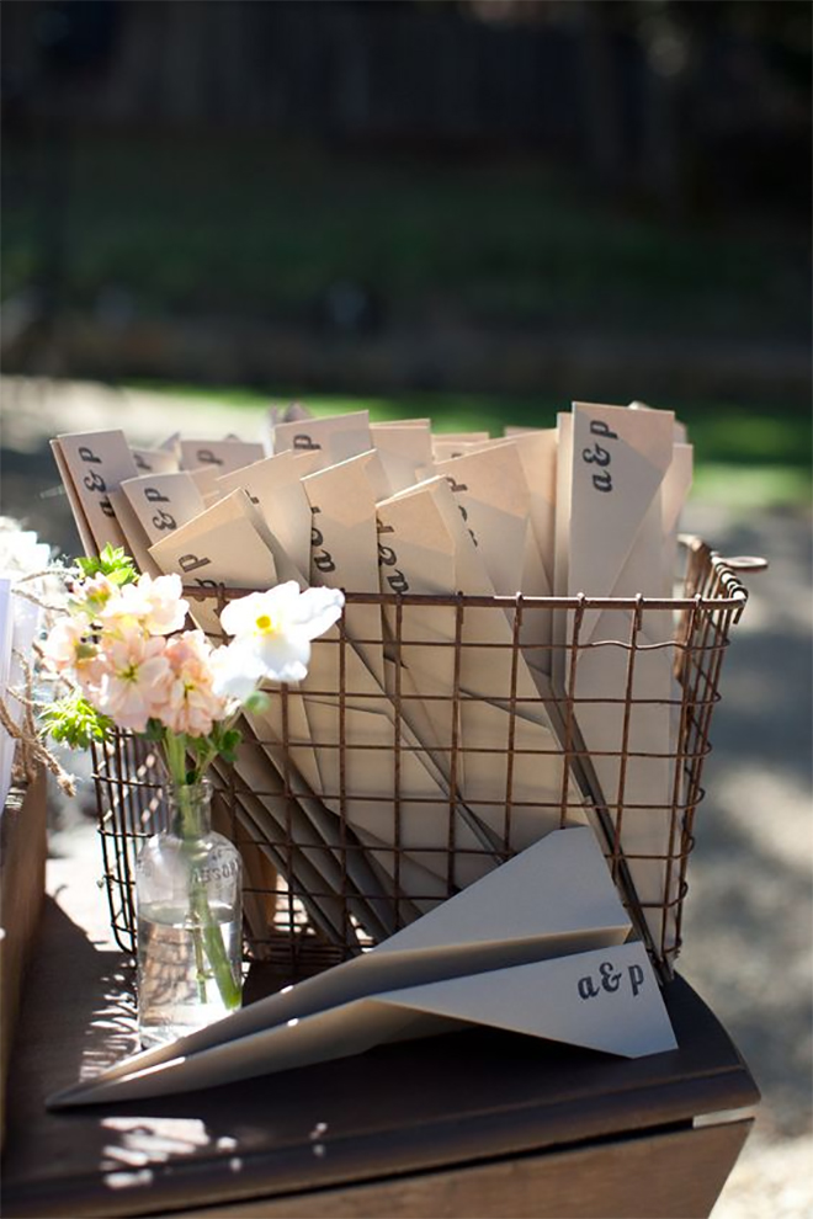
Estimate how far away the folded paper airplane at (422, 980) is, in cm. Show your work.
Endpoints: (50, 1102), (675, 1046)
Actual size ≈ 24.8 cm
Size in pixels = √((675 − 50)² + (1102 − 1046)²) = 628 px
Focal length ≈ 2760 px
Distance = focal length × actual size ÷ size in pixels = 2760 × 24.8 ÷ 628 = 109.0 cm
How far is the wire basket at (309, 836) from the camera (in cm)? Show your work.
Endpoints: (92, 757), (707, 757)
Actual size ≈ 25.7 cm
Size in pixels = 707 − 92 = 615 px
Distance = focal length × actual size ÷ size in pixels = 2760 × 25.7 ÷ 615 = 115.3 cm
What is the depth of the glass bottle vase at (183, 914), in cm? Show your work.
Endpoints: (186, 785), (189, 1034)
Actual size ≈ 9.9 cm
Size in pixels = √((189 − 186)² + (1034 − 785)²) = 249 px
Distance = focal length × actual size ÷ size in pixels = 2760 × 9.9 ÷ 249 = 109.7 cm
